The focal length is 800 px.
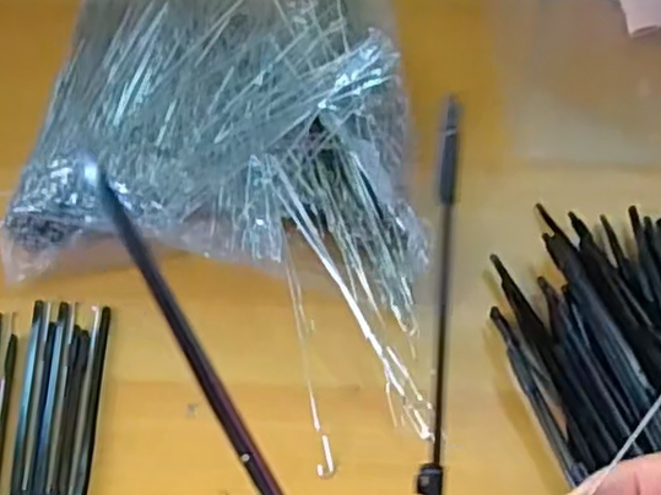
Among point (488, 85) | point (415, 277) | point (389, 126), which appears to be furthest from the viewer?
point (488, 85)

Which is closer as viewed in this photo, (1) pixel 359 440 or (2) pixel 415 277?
(1) pixel 359 440

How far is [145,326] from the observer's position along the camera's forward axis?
0.395 metres

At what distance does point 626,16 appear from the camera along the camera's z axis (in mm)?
545

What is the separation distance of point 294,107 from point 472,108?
11.0 centimetres

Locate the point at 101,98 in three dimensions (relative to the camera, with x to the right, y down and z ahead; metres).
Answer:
(-0.121, -0.077, 0.418)

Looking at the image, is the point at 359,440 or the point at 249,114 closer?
the point at 359,440

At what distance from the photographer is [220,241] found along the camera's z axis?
1.278ft

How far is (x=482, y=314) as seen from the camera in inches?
16.04

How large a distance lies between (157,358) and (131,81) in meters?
0.149

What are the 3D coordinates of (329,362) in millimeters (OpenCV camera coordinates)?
(-2, 57, 387)

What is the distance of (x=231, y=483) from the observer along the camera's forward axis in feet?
1.140

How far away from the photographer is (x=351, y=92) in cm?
44.8

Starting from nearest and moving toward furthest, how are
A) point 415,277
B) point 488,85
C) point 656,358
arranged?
point 656,358 → point 415,277 → point 488,85

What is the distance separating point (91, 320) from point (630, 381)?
256 millimetres

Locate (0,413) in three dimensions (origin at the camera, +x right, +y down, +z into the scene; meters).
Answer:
(-0.157, 0.079, 0.359)

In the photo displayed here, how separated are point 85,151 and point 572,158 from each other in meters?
0.265

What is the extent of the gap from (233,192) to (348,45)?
116 millimetres

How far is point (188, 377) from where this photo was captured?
379 millimetres

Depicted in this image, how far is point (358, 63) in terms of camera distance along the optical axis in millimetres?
455

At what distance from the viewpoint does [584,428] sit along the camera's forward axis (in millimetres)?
351

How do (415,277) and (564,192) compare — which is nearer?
(415,277)

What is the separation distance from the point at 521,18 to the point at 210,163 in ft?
0.773
